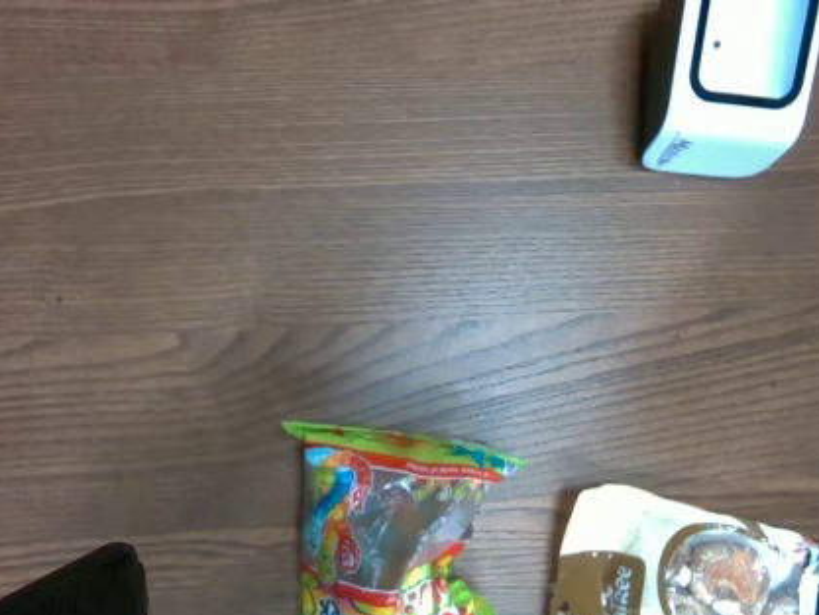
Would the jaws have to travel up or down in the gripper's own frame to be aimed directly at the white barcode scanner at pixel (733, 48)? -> up
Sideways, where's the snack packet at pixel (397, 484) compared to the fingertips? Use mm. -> 43 mm to the left
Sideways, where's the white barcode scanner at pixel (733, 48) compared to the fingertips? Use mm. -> 154 mm to the right
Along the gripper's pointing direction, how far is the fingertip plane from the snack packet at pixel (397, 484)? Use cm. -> 22.7 cm
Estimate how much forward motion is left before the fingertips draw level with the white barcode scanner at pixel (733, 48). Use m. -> 0.348 m
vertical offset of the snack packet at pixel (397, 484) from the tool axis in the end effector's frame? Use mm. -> 156 mm down
